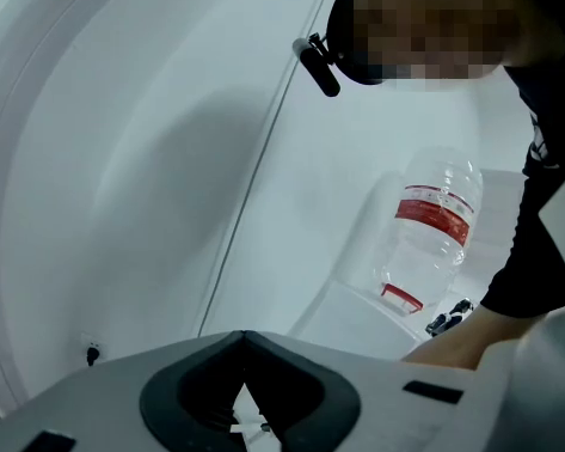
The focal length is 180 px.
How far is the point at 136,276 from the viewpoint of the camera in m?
0.286

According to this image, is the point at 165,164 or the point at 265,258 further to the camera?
the point at 265,258

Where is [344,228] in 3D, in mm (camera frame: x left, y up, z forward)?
(-167, -6, 487)

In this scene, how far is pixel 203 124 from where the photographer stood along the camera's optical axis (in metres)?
0.308

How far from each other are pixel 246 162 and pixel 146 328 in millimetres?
445

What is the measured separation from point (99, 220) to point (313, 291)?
0.537 metres

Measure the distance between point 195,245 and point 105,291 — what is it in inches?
9.31

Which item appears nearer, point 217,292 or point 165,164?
point 165,164

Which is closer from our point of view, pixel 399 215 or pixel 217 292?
pixel 217 292

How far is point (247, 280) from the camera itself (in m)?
0.391

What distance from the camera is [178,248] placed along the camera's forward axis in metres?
0.318

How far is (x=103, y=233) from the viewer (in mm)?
247

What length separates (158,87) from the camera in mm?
257

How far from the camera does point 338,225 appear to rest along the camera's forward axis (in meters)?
0.476

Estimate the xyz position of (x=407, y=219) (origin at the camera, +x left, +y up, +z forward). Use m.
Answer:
(-0.306, 0.021, 0.414)

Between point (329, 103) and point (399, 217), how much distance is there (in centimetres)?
32.4

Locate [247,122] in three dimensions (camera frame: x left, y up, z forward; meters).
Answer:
(0.063, 0.213, 0.342)

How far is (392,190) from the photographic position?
55.5 centimetres

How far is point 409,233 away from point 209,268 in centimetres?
59.1

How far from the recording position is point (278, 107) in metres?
0.363

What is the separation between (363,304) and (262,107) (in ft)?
1.620
